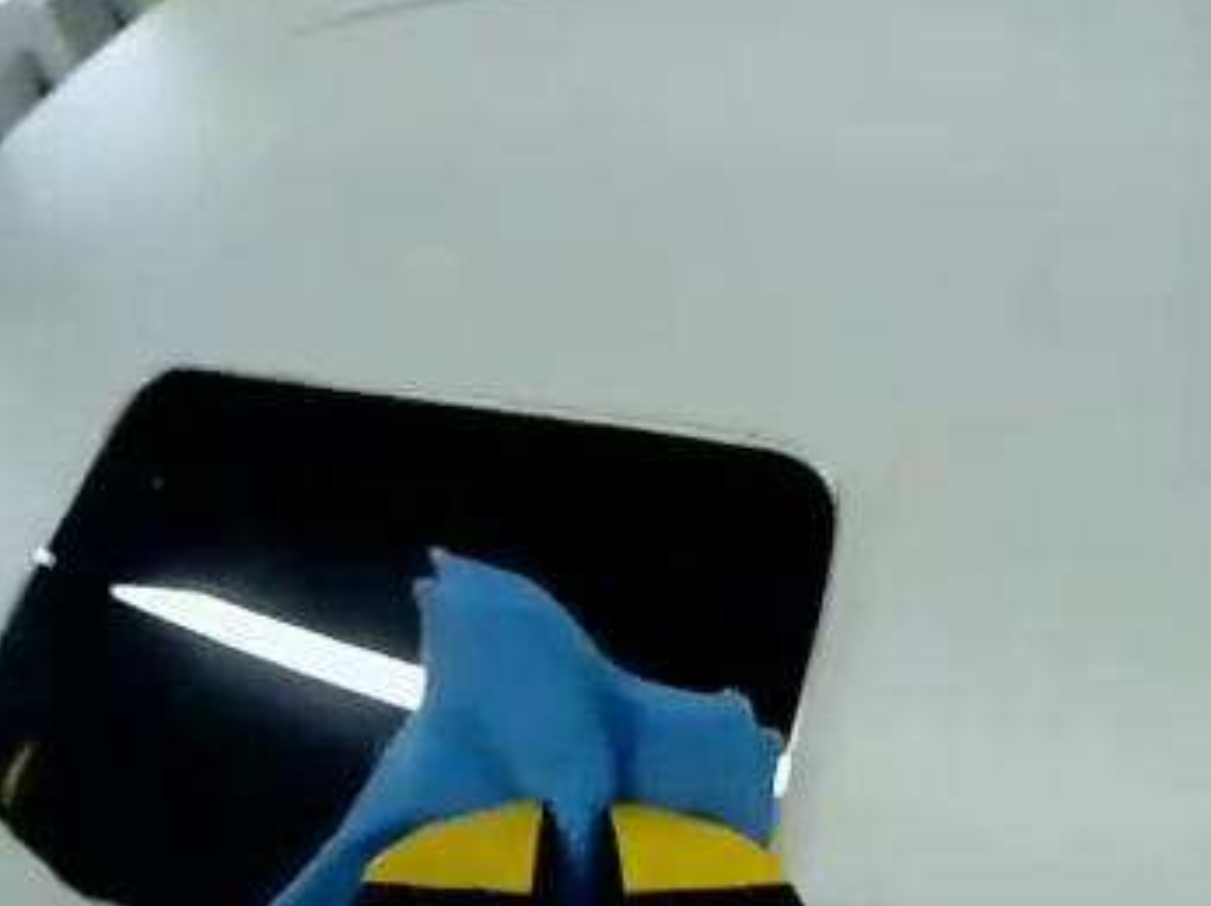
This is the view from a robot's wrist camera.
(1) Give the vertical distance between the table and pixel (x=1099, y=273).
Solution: roughly 0.0 centimetres
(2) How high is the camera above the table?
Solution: roughly 14.6 centimetres
